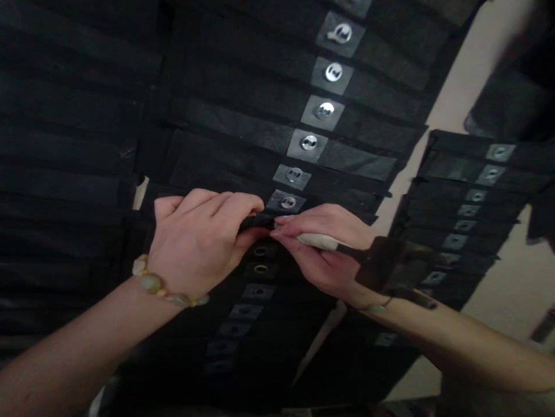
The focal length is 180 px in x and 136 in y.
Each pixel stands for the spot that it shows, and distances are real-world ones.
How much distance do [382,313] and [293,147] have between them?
0.213 metres

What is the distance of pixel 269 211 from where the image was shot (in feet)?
0.674

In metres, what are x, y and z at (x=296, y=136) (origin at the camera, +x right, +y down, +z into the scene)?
(0.017, -0.094, 0.189)

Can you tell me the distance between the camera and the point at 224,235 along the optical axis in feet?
0.424

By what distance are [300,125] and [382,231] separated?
0.214 m

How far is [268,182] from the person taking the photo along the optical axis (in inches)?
7.71

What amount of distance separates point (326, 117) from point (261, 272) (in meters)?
0.234

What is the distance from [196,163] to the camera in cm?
16.0

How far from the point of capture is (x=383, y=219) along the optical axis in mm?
279

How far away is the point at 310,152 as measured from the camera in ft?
0.663

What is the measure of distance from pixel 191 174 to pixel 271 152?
0.278 ft

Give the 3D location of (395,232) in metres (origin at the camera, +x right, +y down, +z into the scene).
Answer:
(0.158, 0.045, 0.292)

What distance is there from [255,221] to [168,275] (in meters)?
0.106

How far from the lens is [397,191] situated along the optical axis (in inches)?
10.86

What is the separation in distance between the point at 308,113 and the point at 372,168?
113 millimetres

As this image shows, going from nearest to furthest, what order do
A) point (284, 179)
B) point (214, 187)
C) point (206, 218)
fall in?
point (206, 218) → point (214, 187) → point (284, 179)

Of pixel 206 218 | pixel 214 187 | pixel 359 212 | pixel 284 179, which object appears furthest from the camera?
pixel 359 212

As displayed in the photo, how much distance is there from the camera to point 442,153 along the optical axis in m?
0.283

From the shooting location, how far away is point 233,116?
16.1 cm

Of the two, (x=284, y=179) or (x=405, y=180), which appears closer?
(x=284, y=179)

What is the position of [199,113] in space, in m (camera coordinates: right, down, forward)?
(-0.068, -0.110, 0.149)

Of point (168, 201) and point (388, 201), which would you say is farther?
point (388, 201)

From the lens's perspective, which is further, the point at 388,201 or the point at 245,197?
the point at 388,201
